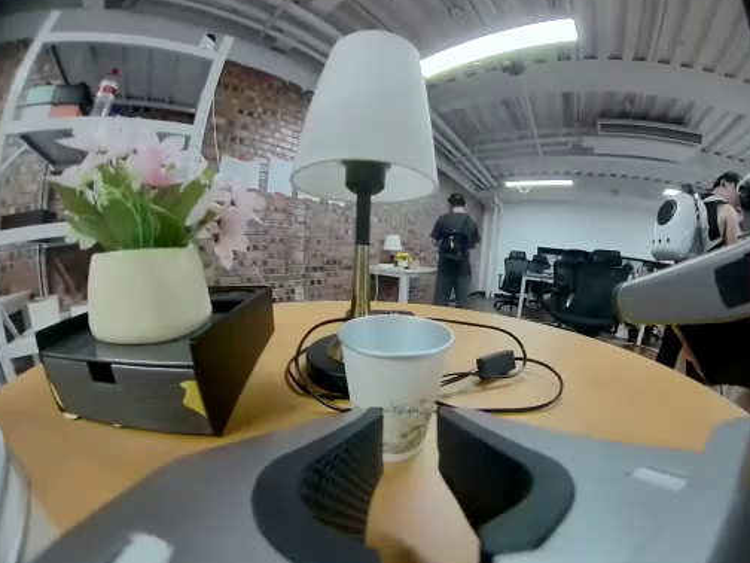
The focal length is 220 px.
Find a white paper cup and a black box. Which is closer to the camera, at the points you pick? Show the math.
White paper cup: at (396, 356), depth ~ 10.9 cm
Black box: at (218, 359), depth ~ 14.1 cm
Compare the depths: 10.9 < 14.1
Answer: white paper cup
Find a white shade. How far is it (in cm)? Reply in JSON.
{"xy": [369, 112], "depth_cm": 15.4}
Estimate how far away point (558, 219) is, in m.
4.149
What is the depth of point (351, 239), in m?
2.207
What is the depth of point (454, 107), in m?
2.064
